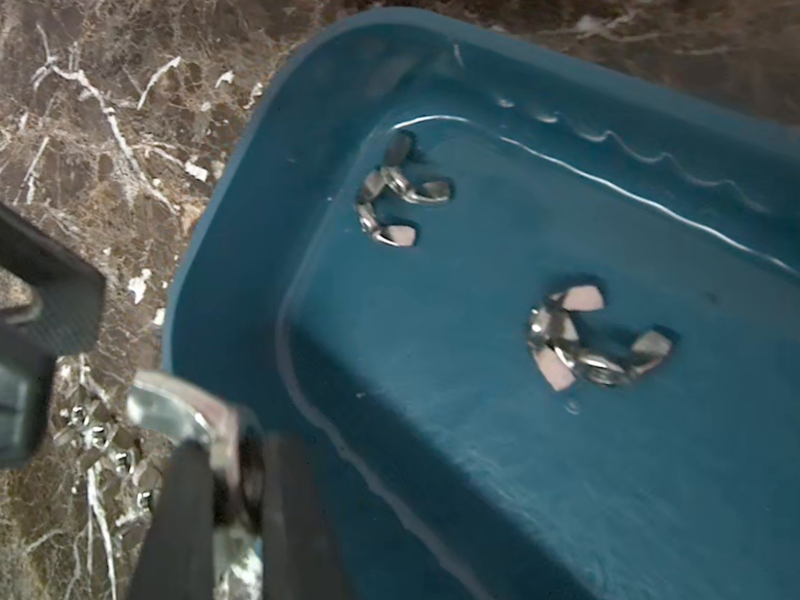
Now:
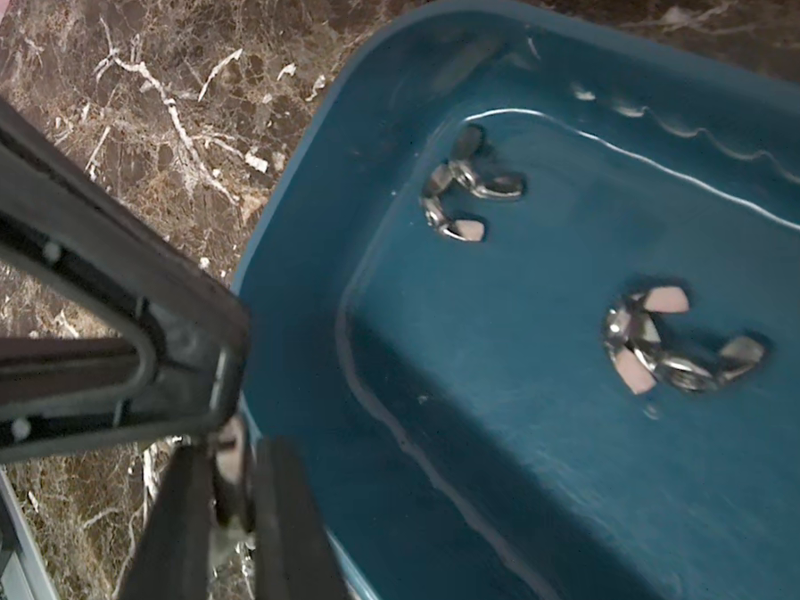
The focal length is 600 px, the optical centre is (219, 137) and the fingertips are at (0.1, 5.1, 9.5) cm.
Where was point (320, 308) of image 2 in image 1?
[260, 316]
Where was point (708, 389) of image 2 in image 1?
[622, 384]
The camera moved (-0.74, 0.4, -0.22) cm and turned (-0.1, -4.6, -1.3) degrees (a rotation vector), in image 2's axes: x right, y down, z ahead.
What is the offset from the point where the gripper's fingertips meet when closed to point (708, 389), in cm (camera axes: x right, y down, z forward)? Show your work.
Match in image 1: (622, 384)
Lens distortion: small
With the camera's turn undone = (622, 384) rotated by (0.1, 4.6, 1.3) degrees = (689, 408)
Shift in x = 689 − 708 = -19 px
Pixels from centre = 689 − 219 = 470 px
Depth = (focal length × move right − pixels from centre × move ahead) / shift = (600 × (-0.74) − 470 × (-0.22)) / (-19) = (-444 − (-103.4)) / (-19) = -340.6 / (-19) = 17.9 cm
Right of the camera ≈ 14.7 cm
Down from the camera ≈ 7.0 cm
From the fingertips = (right, down, depth) − fingertips = (14.7, 7.0, 17.9) − (0.1, 5.1, 9.5) = (14.6, 1.9, 8.4) cm
Between the fingers? no
